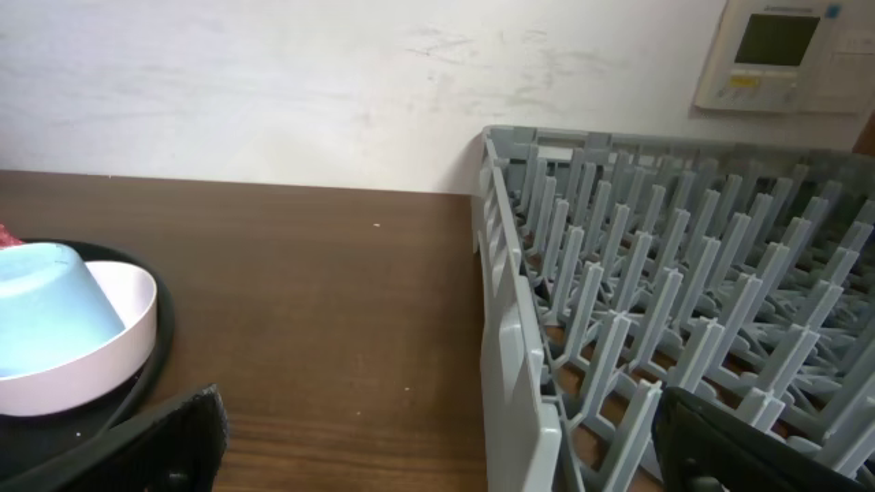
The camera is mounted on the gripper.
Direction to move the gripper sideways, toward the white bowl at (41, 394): left.
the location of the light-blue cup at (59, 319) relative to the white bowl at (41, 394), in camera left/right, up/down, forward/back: 6 millimetres to the right, 43 millimetres up and 5 millimetres forward
